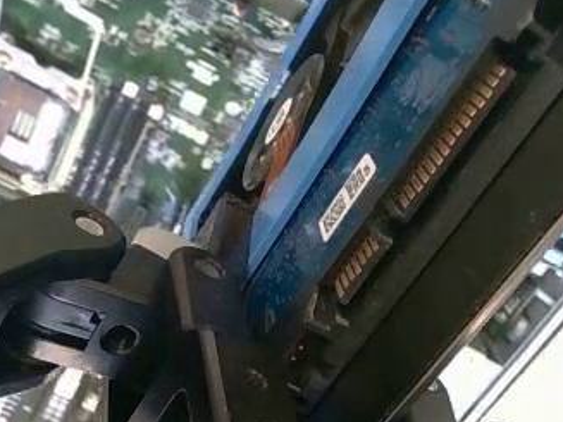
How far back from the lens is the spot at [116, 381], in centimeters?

Approximately 10.7 centimeters.

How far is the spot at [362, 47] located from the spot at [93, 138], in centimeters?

About 36.3 centimeters apart.

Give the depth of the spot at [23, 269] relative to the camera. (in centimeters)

8.6 centimeters.

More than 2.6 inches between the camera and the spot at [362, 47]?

Yep

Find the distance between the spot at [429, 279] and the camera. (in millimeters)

Approximately 96 millimeters.

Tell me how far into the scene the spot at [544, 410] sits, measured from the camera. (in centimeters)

About 56.4 centimeters from the camera.

